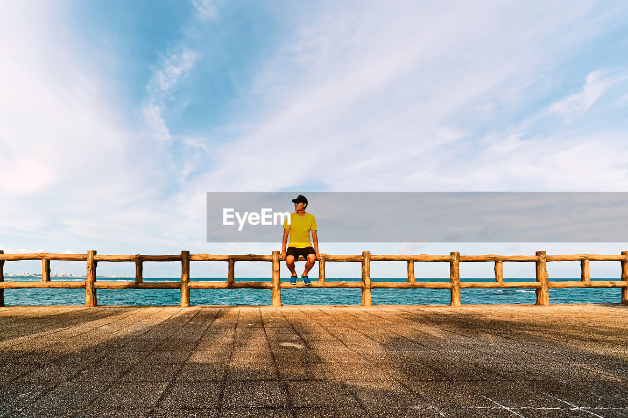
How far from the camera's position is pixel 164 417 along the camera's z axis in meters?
2.01

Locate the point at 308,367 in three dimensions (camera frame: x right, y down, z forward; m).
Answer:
(-0.05, 1.51, 3.05)

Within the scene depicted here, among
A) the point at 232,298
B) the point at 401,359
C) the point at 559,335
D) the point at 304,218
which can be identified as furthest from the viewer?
the point at 232,298

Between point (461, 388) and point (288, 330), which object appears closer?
point (461, 388)

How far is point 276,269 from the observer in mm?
8407

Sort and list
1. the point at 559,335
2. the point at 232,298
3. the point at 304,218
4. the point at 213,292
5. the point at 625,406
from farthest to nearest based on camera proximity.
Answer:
the point at 213,292 → the point at 232,298 → the point at 304,218 → the point at 559,335 → the point at 625,406

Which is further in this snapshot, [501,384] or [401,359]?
[401,359]

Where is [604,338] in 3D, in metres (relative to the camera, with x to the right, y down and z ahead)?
(3.92, 1.77, 4.41)

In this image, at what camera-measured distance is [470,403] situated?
226 cm

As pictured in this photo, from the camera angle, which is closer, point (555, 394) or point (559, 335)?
point (555, 394)

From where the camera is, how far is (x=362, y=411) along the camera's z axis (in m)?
2.11

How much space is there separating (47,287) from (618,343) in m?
11.5

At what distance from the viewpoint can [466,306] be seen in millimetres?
8764

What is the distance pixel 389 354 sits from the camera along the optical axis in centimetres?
353

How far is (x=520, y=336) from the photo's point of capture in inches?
180

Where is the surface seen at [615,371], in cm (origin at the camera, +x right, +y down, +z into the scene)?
(276, 151, 299)

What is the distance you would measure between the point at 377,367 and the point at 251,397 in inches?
50.8

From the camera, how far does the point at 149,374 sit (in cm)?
282

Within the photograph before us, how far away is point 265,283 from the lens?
8439 millimetres

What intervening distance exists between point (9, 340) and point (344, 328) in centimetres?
442

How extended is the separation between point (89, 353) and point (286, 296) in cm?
4462

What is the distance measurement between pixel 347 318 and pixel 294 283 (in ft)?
6.38

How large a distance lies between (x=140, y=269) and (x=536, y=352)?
8282 millimetres
